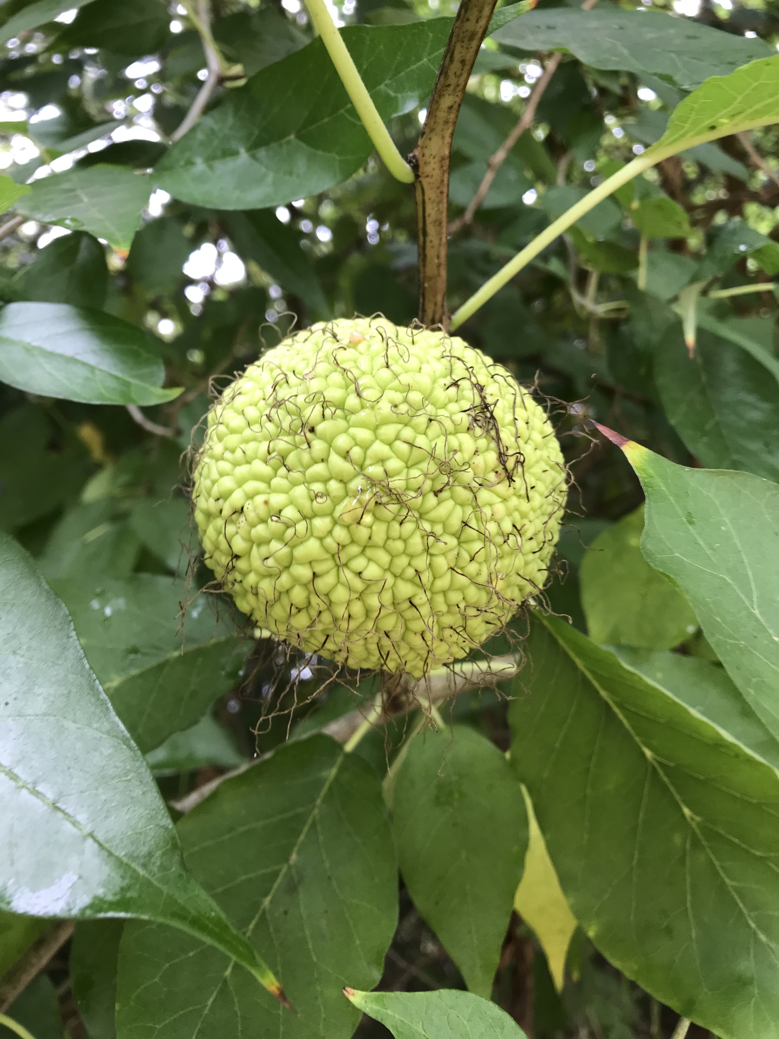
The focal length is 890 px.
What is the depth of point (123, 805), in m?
0.17
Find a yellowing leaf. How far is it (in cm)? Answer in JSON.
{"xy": [543, 900], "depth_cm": 30.3}
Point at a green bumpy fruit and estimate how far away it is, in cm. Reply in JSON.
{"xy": [378, 495], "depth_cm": 22.7}
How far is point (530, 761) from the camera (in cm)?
26.7
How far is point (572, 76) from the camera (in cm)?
40.4
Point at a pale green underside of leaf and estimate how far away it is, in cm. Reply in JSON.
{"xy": [635, 42], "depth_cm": 28.2}
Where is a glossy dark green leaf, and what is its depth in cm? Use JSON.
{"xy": [301, 120], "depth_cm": 28.0}
